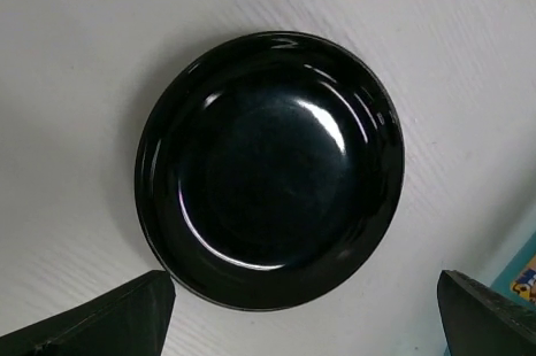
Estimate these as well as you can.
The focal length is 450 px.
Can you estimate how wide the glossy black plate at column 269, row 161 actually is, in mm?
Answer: 147
